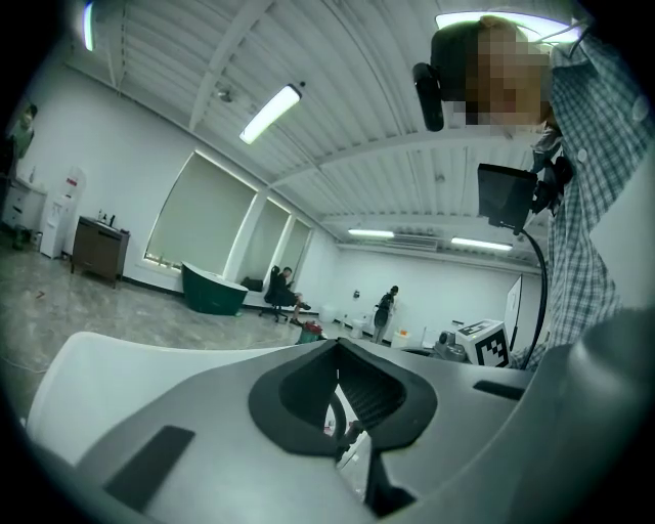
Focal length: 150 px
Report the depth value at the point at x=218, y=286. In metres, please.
That's 2.229 metres.
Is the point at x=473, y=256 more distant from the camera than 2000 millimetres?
Yes
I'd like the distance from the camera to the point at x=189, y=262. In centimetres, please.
244.5 centimetres.
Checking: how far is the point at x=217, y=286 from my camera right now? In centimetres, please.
About 221.7 centimetres.
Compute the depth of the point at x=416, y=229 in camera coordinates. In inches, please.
Maybe 144.0 inches.
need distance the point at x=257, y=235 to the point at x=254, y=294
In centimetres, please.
Around 142.6 centimetres.
